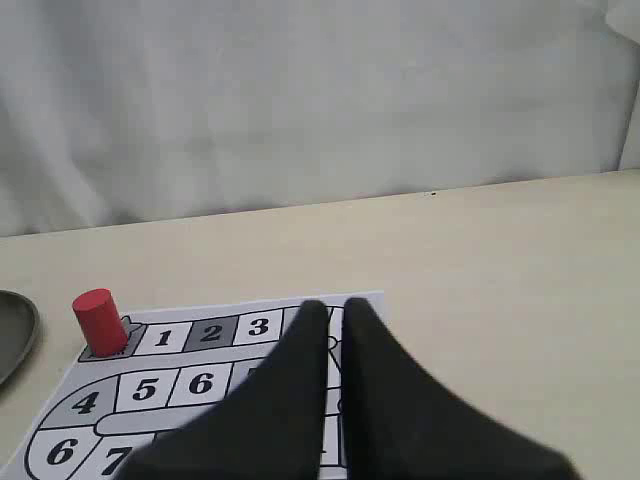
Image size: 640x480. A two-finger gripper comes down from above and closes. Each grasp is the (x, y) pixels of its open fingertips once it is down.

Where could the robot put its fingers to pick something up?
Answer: [[69, 338], [131, 313]]

